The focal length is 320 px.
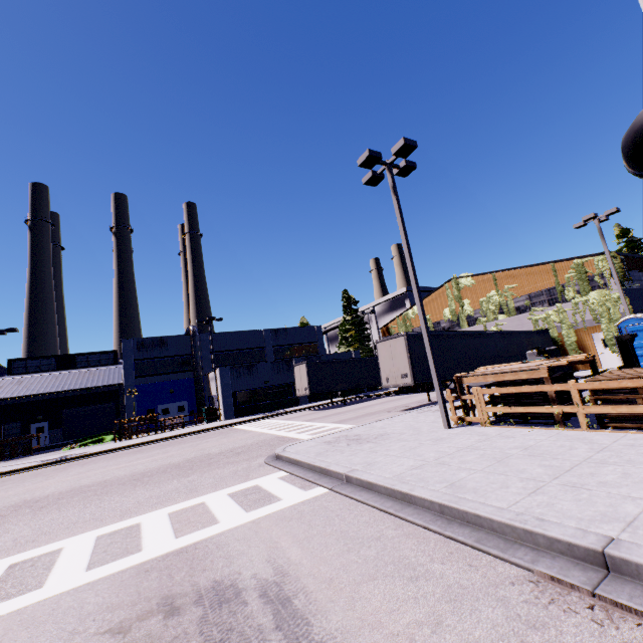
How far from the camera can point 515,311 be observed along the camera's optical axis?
27.3m

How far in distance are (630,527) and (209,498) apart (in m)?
8.20

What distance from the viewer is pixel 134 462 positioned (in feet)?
53.1

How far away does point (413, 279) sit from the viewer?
1136 centimetres

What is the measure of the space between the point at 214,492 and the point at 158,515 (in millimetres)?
1463

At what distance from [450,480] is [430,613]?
304 cm

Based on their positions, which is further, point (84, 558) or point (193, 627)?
point (84, 558)

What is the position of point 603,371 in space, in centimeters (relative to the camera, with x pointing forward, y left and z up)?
(2144, -1879, -332)

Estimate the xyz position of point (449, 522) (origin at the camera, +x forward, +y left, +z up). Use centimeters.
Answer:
(489, -195, -306)

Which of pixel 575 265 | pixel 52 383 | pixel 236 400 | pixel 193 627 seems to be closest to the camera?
pixel 193 627

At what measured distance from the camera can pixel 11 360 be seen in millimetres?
37750

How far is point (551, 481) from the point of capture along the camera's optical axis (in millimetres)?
5258

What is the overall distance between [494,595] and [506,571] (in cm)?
46

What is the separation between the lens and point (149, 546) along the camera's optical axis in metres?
6.05

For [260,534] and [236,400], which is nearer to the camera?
[260,534]

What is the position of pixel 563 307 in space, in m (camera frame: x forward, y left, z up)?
(23.86, -17.93, 1.01)

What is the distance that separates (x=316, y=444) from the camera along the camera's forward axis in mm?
11555

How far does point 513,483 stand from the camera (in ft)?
17.8

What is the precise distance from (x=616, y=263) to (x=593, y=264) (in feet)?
4.18

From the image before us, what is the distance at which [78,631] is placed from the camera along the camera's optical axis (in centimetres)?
394

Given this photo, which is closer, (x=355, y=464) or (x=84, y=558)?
(x=84, y=558)

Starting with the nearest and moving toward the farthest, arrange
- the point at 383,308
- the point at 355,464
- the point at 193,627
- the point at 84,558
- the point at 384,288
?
the point at 193,627, the point at 84,558, the point at 355,464, the point at 383,308, the point at 384,288

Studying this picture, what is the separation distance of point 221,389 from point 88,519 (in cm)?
2279
